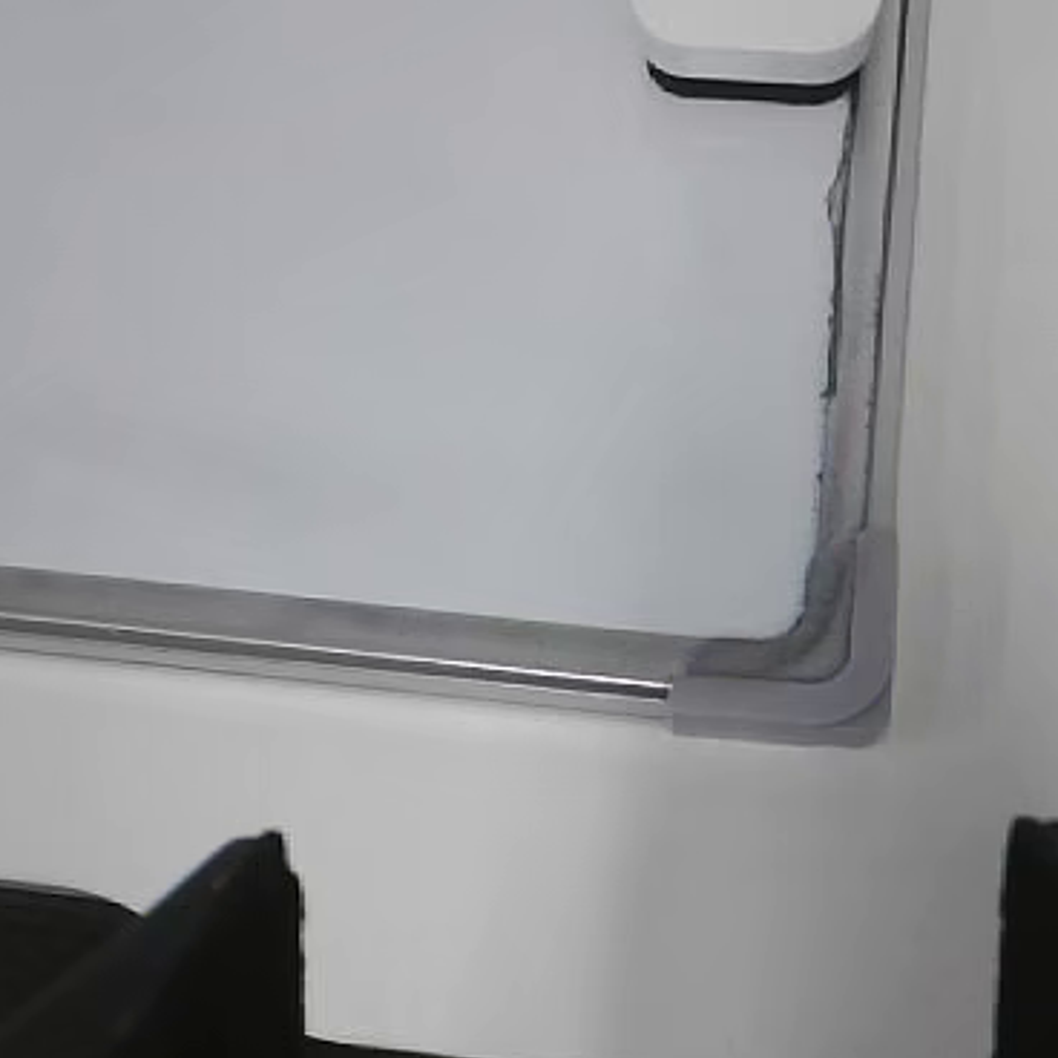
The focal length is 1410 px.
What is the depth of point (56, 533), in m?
0.328
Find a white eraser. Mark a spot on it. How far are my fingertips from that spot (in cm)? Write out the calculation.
Where the fingertips would meet: pixel (642, 924), depth: about 12.1 cm
White eraser: pixel (702, 35), depth: about 35.2 cm
Ahead = object depth - fingertip depth = 35.2 - 12.1 = 23.1 cm
Right of the fingertips: about 1.3 cm
Down from the fingertips: about -17.3 cm
Distance = sqrt(ahead^2 + right^2 + down^2) = sqrt(23.1^2 + 1.3^2 + (-17.3)^2) = 28.9 cm
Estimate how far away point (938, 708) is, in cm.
31.0
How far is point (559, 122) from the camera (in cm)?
36.0
